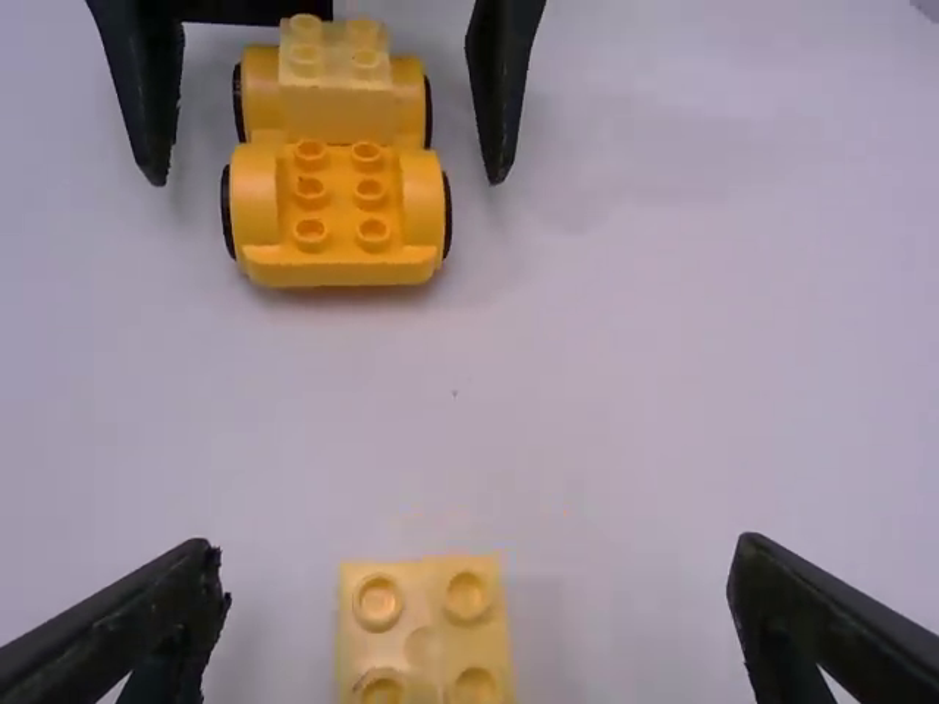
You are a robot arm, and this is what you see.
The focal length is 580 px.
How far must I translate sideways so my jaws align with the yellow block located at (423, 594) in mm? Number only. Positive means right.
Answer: -10
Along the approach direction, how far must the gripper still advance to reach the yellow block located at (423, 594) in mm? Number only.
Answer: 7
